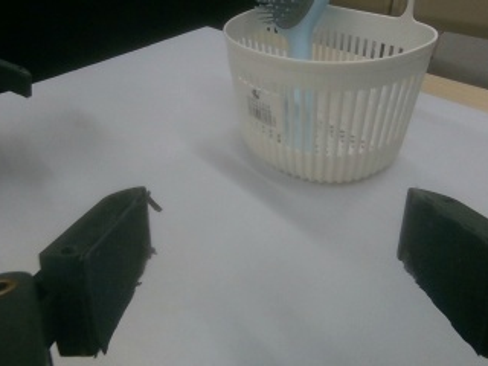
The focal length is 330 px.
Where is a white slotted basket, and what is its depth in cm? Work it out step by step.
Location: (371, 115)
Edges: (235, 91), (418, 91)
Apparent size = 418 - 235 = 183 px
True size ≈ 13.2 cm
Depth = focal length × true size / apparent size = 330 × 13.2 / 183 = 23.8 cm
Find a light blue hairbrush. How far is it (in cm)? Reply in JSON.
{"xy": [296, 16], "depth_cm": 26.2}
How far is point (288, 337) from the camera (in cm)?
17.9
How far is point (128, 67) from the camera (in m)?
0.492
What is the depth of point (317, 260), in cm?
21.5
